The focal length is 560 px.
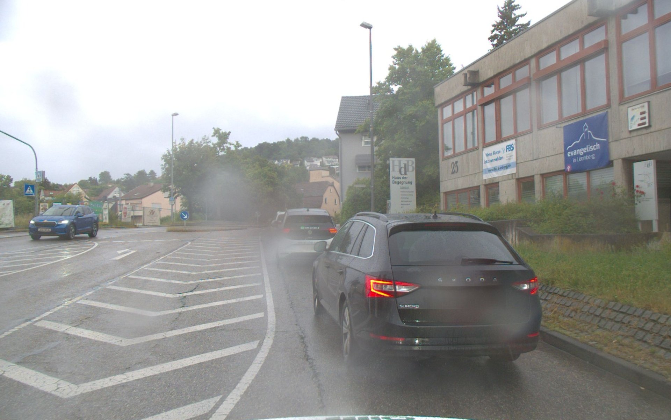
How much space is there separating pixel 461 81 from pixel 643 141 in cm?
1077

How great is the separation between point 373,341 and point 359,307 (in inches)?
10.8

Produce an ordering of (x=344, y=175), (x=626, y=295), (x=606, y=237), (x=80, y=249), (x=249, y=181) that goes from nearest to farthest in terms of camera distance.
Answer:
(x=626, y=295), (x=606, y=237), (x=80, y=249), (x=344, y=175), (x=249, y=181)

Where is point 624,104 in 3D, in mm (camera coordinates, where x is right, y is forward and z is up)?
(7919, 15769, 2711)

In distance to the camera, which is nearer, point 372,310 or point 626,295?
point 372,310

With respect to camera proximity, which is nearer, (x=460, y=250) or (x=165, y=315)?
(x=460, y=250)

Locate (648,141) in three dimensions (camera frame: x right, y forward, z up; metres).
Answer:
(8.16, 14.96, 1.65)

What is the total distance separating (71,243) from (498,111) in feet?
62.5

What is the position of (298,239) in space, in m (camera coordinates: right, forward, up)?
(-1.12, 14.89, -0.84)

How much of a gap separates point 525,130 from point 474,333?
19.3m

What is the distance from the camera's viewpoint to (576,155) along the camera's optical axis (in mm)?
17720

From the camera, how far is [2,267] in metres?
15.0

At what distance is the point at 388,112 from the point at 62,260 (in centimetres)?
1892

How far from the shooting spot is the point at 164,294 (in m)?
10.3

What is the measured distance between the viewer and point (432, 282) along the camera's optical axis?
14.7 feet

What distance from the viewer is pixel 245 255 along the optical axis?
19127 millimetres

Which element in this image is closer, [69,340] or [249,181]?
[69,340]

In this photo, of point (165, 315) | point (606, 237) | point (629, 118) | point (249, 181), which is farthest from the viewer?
point (249, 181)

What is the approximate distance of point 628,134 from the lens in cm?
1563

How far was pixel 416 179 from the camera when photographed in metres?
34.3

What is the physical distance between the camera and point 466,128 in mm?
24628

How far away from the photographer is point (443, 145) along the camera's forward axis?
26.8 m

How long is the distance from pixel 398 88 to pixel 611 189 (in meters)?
16.8
